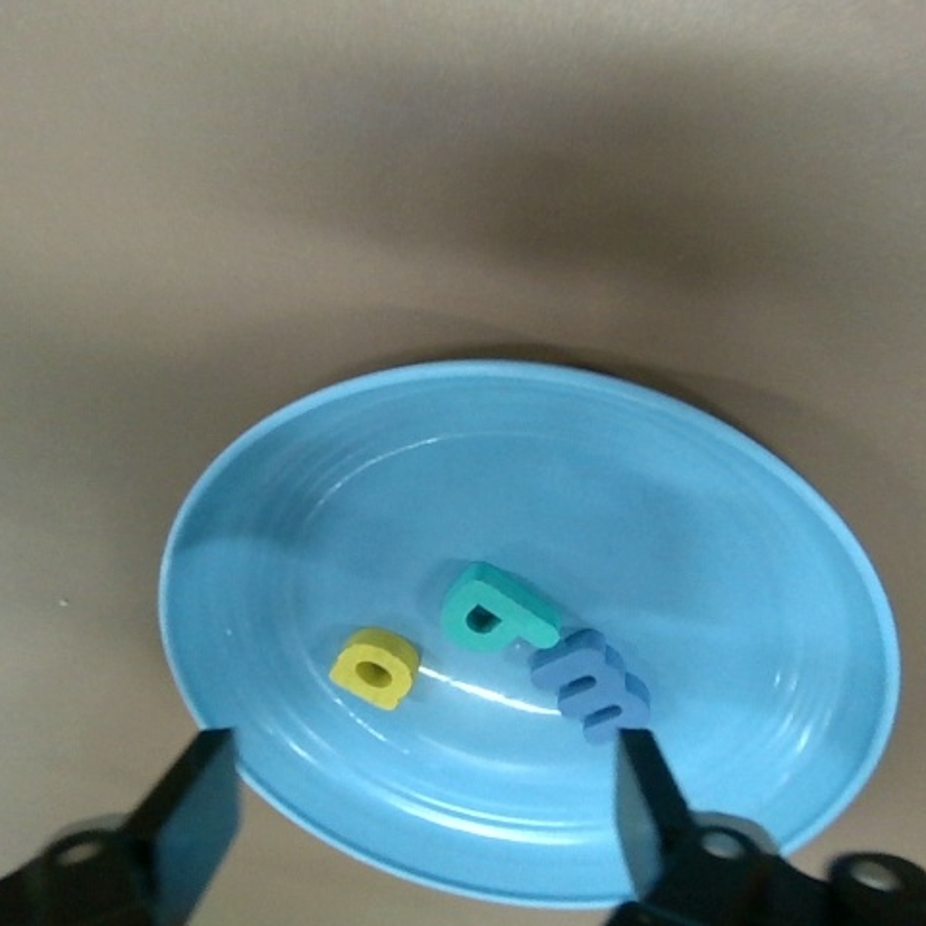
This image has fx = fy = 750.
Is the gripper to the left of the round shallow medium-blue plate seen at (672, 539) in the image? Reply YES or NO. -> YES
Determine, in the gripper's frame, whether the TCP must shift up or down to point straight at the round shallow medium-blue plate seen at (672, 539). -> up
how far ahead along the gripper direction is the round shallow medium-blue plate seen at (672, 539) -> 3.1 centimetres
